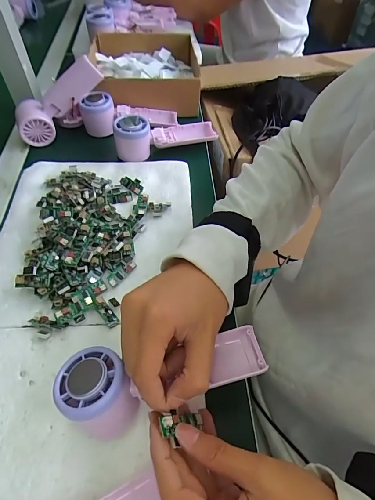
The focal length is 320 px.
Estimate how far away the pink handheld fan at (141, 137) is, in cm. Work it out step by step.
Endpoints: (114, 137), (217, 137)
Actual size ≈ 16.6 cm
Size in the image = 217 − 114 = 103 px
Distance = focal length × actual size ÷ size in the image = 320 × 16.6 ÷ 103 = 51.6 cm
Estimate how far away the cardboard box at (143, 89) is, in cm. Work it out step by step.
Endpoints: (89, 60), (197, 60)
Actual size ≈ 21.0 cm
Size in the image = 197 − 89 = 108 px
Distance = focal length × actual size ÷ size in the image = 320 × 21.0 ÷ 108 = 62.2 cm
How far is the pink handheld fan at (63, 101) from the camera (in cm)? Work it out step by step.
Endpoints: (20, 135), (99, 71)
Actual size ≈ 16.6 cm
Size in the image = √((99 − 20)² + (135 − 71)²) = 102 px
Distance = focal length × actual size ÷ size in the image = 320 × 16.6 ÷ 102 = 52.1 cm
